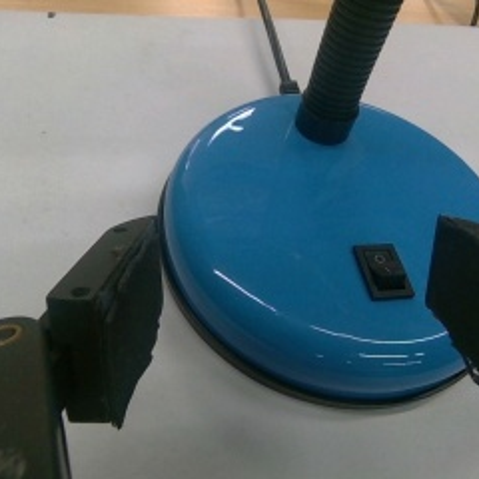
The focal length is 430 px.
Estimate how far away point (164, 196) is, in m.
0.174
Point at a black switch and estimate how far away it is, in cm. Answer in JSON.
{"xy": [382, 266], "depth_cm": 14.3}
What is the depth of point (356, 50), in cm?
15.4
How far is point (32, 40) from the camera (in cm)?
23.8
